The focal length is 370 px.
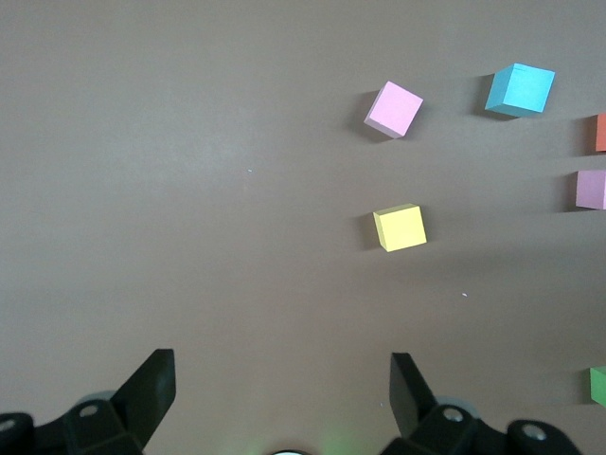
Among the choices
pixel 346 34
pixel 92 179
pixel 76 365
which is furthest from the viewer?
pixel 76 365

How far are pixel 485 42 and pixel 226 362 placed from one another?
0.712 m

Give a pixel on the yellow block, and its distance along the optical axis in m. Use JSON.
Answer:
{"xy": [400, 228], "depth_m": 0.577}

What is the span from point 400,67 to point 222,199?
370mm

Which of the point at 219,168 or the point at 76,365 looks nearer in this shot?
the point at 219,168

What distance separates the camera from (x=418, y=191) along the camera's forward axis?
2.059 feet

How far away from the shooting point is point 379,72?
599mm

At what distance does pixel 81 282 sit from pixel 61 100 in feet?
1.064

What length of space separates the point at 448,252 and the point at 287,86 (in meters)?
0.396

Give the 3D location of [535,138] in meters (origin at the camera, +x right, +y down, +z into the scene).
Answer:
(0.383, -0.155, 0.607)

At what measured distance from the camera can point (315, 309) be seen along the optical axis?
66.6cm

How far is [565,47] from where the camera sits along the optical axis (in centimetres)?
58.4

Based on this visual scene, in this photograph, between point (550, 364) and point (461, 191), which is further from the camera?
point (550, 364)

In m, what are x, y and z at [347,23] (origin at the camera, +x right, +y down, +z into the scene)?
(0.066, -0.337, 0.589)

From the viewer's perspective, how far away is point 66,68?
2.015 feet

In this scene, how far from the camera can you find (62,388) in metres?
0.709

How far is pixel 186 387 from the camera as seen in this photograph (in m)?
0.700

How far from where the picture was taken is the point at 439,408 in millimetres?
109
